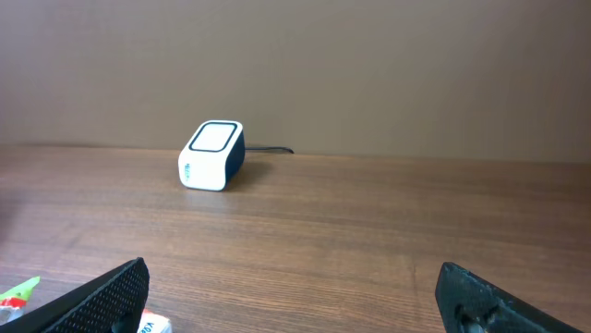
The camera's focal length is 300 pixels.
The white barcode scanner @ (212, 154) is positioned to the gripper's left.
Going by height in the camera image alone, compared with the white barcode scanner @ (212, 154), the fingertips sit lower.
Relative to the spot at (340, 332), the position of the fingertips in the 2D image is higher.
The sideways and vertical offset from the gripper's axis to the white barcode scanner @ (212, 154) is 13.6cm to the left and 11.9cm down.
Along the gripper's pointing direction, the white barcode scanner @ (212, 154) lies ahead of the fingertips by 39.1cm.
